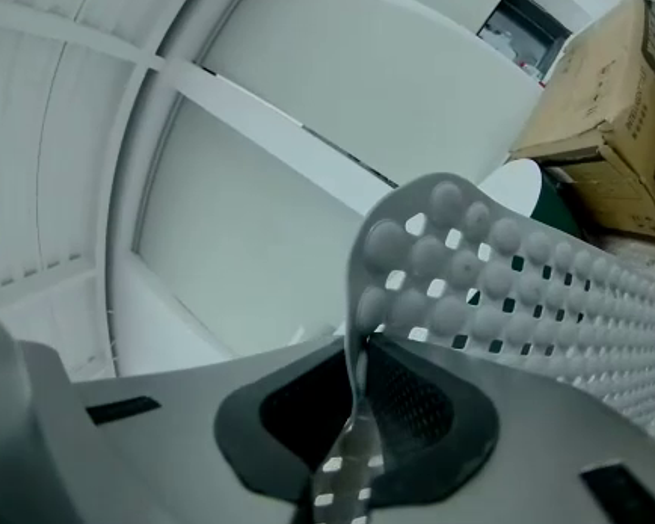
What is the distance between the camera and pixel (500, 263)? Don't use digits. twelve centimetres
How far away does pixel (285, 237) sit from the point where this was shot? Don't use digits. one hundred forty-three centimetres
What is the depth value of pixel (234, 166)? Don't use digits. one hundred thirty-eight centimetres
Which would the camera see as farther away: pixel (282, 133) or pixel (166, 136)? pixel (166, 136)
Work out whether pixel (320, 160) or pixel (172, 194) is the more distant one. pixel (172, 194)
